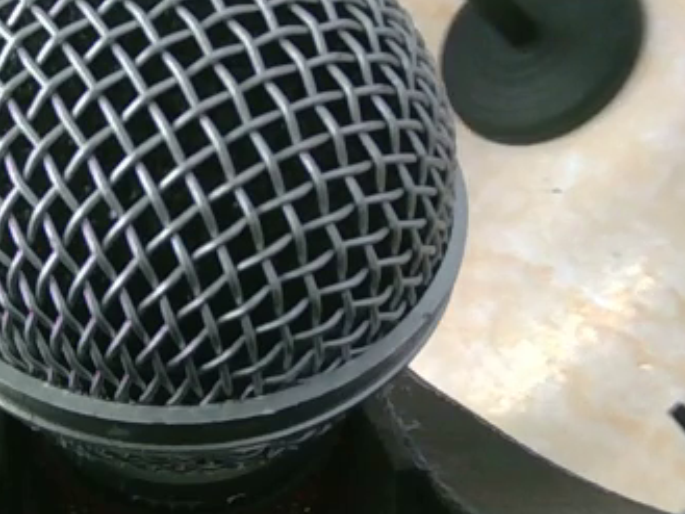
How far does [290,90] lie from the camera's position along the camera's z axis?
0.074 metres

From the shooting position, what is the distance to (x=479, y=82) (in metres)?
0.491

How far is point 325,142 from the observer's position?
7.5 centimetres

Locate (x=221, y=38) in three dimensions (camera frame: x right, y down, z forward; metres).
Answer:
(-0.010, -0.018, 0.074)

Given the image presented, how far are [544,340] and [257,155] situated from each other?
38.8 cm

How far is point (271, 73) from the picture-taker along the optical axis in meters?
0.074

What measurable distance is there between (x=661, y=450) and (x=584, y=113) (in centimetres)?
16.4

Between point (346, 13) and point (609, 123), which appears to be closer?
point (346, 13)

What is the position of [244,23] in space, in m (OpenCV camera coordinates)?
(-0.008, -0.020, 0.075)

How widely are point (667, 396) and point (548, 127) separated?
0.143m

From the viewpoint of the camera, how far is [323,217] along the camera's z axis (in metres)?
0.075

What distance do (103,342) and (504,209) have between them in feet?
1.379

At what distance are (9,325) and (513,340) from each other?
15.55 inches

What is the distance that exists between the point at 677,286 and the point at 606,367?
4.7cm

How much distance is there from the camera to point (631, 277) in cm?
43.0

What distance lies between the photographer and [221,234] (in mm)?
72

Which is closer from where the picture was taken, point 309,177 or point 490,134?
point 309,177

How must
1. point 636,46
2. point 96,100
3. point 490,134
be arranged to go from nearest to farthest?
point 96,100 → point 636,46 → point 490,134

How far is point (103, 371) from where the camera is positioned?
7.5cm

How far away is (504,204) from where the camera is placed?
18.93 inches

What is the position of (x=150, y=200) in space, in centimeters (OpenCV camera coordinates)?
(-1.5, -0.4, 7.0)

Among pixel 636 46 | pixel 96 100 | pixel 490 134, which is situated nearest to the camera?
pixel 96 100
